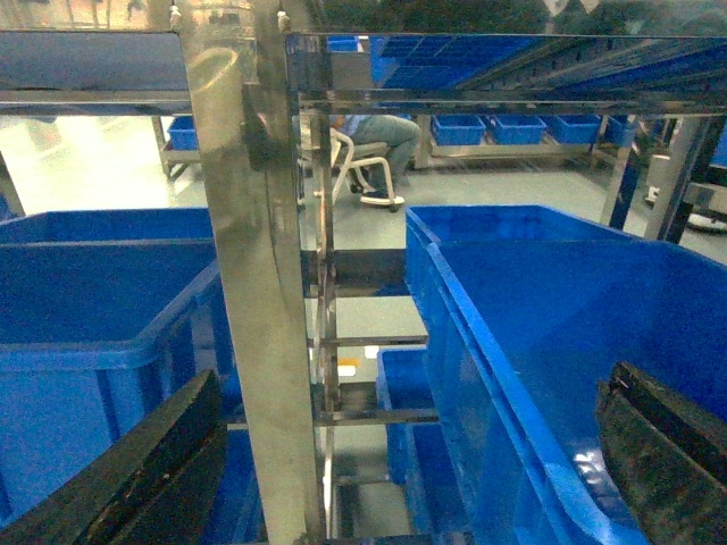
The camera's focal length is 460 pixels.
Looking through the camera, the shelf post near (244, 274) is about 21.3 centimetres away.
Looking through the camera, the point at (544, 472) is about 24.4 centimetres away.
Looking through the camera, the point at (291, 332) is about 23.0 centimetres away.
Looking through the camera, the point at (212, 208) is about 20.5 centimetres away.
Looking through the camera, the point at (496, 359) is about 33.1 centimetres away.
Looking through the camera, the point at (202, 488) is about 9.3 centimetres away.
